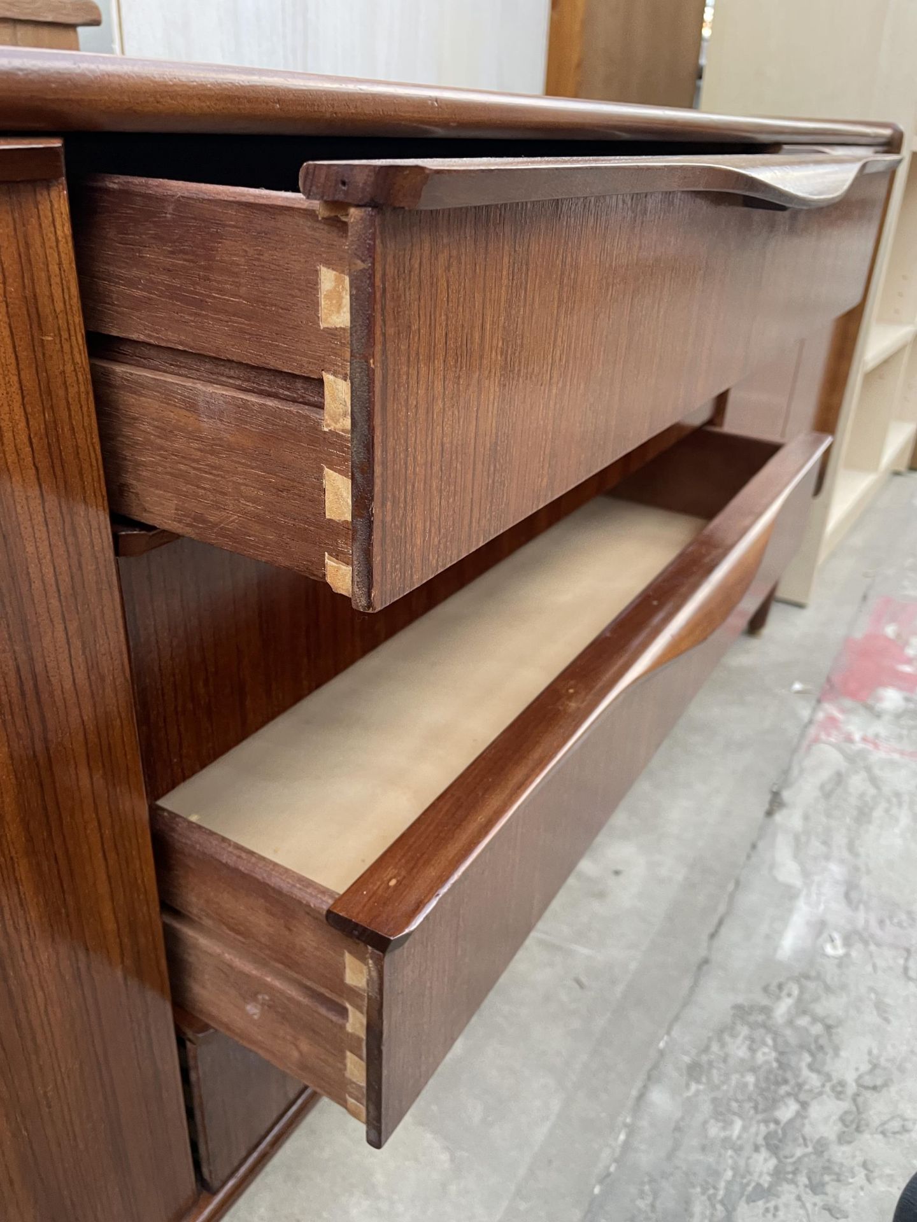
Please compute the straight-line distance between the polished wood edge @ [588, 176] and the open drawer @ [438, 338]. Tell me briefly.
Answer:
Best guess: 167 mm.
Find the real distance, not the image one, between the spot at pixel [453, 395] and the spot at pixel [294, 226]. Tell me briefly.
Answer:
I get 156 mm.
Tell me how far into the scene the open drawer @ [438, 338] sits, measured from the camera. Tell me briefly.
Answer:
Looks like 983 mm.
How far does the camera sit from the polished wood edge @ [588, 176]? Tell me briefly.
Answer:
Depth: 1035 mm.
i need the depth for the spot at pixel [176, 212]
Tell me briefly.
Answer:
Close to 978 mm.
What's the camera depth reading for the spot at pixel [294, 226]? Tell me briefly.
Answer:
The camera is 938 mm from the spot at pixel [294, 226].
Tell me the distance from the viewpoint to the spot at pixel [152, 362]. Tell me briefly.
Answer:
1050 mm, roughly.
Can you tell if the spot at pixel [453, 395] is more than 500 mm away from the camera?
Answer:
yes
